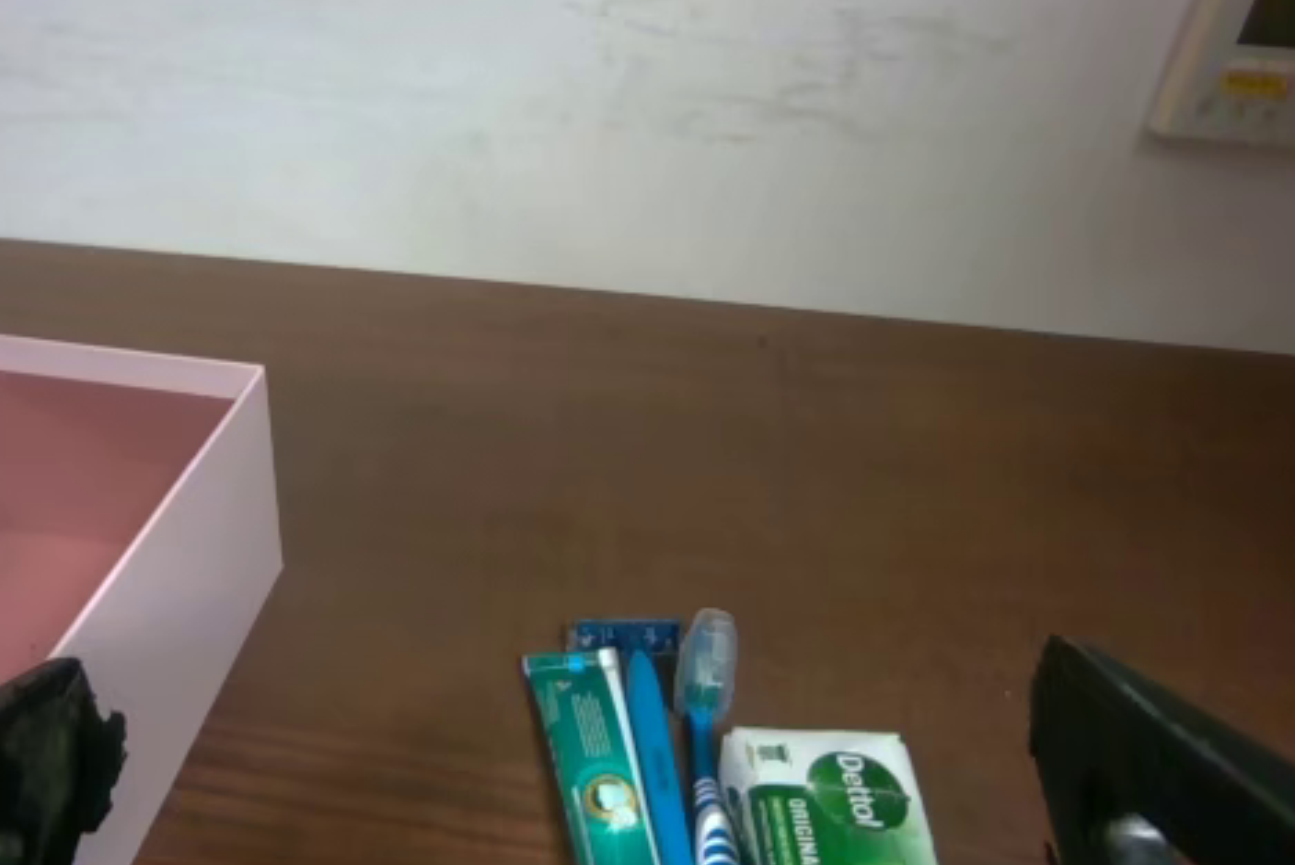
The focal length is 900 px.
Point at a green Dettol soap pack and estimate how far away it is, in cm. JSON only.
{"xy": [821, 783], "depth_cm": 25.1}
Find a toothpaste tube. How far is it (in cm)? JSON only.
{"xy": [575, 681], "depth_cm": 30.6}
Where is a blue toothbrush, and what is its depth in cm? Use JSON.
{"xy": [711, 645], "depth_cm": 30.6}
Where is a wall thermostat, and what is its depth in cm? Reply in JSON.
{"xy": [1293, 62], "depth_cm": 53.3}
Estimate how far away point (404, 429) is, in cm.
45.9
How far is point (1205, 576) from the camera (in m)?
0.400
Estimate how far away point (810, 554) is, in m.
0.395
